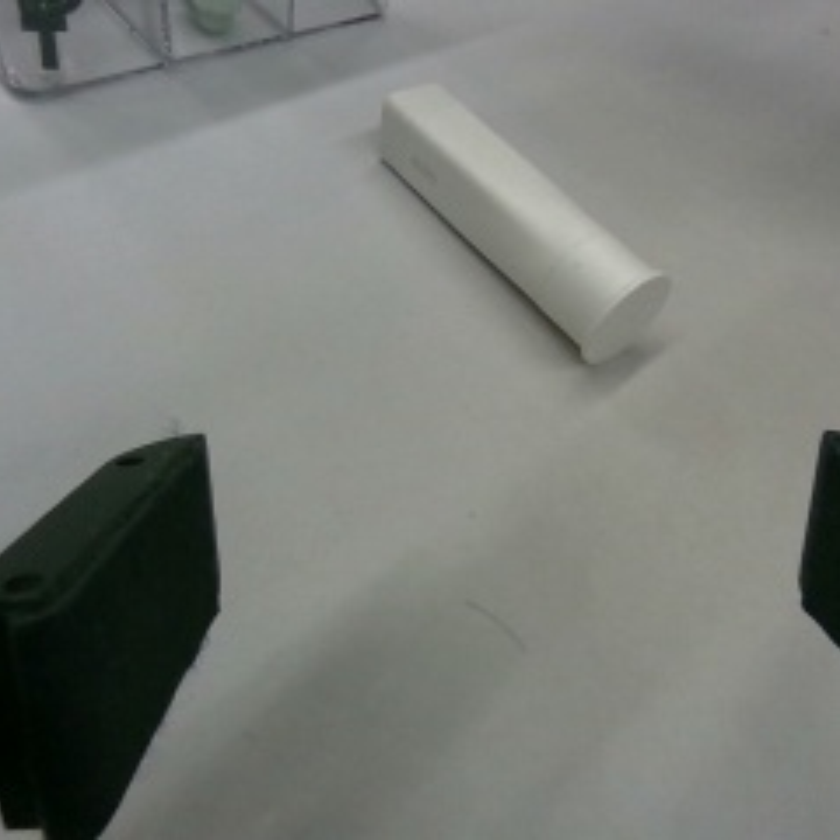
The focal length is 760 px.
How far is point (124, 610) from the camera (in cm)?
7.2
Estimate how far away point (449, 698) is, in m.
0.13
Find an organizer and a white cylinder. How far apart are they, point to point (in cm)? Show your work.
Organizer: at (57, 43), depth ~ 19.4 cm
White cylinder: at (596, 288), depth ~ 17.0 cm
Difference across the image ~ 15.0 cm
Depth difference = 19.4 - 17.0 = 2.4 cm
Distance = sqrt(difference across the image**2 + depth difference**2) = sqrt(15.0**2 + 2.4**2) = 15.2 cm
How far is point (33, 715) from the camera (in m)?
0.06
